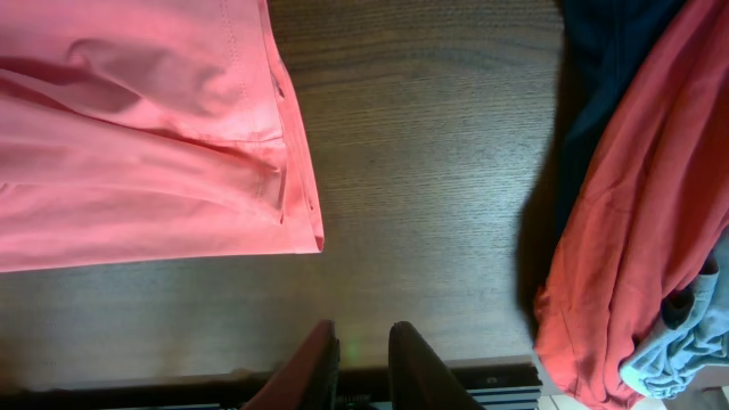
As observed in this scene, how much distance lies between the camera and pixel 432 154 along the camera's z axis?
9.94 inches

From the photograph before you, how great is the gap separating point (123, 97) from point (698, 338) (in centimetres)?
44.2

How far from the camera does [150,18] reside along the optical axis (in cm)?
20.6

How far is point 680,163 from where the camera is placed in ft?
0.685

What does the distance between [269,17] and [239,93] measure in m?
0.049

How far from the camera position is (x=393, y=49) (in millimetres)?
215

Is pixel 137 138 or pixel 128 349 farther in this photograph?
pixel 128 349

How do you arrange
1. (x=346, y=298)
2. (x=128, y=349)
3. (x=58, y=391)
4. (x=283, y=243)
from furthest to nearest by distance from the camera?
(x=58, y=391), (x=128, y=349), (x=346, y=298), (x=283, y=243)

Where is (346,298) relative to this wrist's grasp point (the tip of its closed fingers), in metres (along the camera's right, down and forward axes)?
(-0.013, 0.051, 0.239)

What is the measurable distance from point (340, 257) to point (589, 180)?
187 mm

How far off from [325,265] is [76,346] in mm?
290

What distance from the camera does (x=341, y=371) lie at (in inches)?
15.68

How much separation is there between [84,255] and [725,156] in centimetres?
44.9

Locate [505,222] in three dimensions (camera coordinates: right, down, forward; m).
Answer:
(0.111, 0.014, 0.285)

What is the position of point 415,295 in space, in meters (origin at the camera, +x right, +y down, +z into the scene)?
(0.048, 0.082, 0.331)

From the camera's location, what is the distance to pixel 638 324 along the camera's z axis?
0.896 ft

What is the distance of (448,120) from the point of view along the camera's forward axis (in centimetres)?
23.9

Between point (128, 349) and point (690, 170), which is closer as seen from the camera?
point (690, 170)

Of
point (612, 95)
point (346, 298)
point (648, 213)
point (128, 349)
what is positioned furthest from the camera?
point (128, 349)

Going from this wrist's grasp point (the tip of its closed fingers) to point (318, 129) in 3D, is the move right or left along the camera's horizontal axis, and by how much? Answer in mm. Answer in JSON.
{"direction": "left", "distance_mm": 28}

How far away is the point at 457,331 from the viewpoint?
35.9 cm

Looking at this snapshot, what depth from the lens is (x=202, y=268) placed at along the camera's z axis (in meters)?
0.314

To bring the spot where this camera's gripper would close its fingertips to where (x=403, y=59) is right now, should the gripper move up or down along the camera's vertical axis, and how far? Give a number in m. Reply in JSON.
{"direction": "up", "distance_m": 0.120}

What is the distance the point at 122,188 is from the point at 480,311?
31.5 centimetres

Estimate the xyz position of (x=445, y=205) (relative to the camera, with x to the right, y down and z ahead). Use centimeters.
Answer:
(6.3, 0.1, 27.6)

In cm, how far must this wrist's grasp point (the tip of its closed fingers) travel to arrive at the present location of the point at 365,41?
17.4
